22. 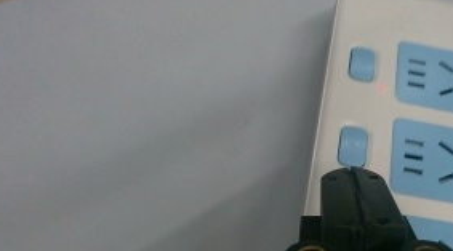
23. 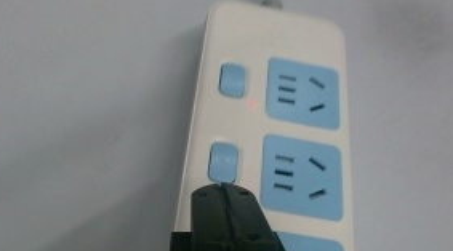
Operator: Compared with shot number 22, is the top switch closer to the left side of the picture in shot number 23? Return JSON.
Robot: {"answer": "yes"}
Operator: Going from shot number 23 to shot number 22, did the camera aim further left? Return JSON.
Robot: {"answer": "yes"}
